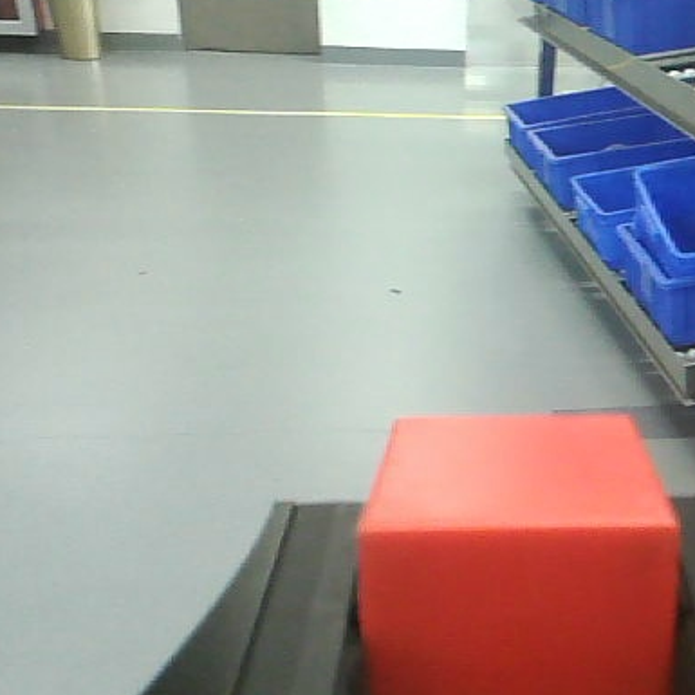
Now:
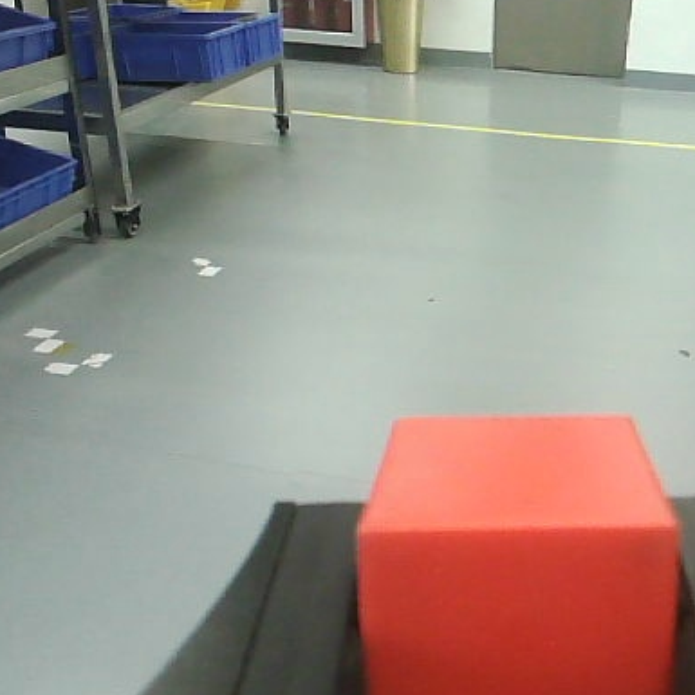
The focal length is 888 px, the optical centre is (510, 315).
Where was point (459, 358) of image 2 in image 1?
[178, 322]
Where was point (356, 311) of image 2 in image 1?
[63, 294]
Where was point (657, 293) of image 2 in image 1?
[367, 245]
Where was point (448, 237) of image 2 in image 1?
[154, 215]
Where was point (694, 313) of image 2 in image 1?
[401, 258]
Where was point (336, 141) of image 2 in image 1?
[17, 134]
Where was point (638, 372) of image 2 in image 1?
[352, 313]
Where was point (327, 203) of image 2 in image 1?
[16, 195]
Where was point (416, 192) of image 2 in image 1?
[114, 176]
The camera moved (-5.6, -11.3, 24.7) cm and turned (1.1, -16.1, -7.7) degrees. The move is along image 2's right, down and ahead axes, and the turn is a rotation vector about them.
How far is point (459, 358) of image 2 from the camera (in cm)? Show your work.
Same point in image 1: (178, 322)
Lens distortion: small
Corrected for the turn = (178, 322) rotated by (-1.1, 16.1, 7.7) degrees = (442, 312)
Parallax in y = 312 − 358 = -46 px
Pixels from centre = 312 − 315 = -3 px
Depth = (focal length × move down − pixels from centre × move ahead) / parallax = (888 × (-11.3) − (-3) × 24.7) / (-46) = (-10034.4 − (-74.1)) / (-46) = -9960.3 / (-46) = 216.5 cm
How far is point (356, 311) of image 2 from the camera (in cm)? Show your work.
Same point in image 1: (63, 294)
Lens distortion: small
Corrected for the turn = (63, 294) rotated by (-1.1, 16.1, 7.7) degrees = (348, 274)
Parallax in y = 274 − 311 = -37 px
Pixels from centre = 274 − 315 = -41 px
Depth = (focal length × move down − pixels from centre × move ahead) / parallax = (888 × (-11.3) − (-41) × 24.7) / (-37) = (-10034.4 − (-1012.7)) / (-37) = -9021.7 / (-37) = 243.8 cm
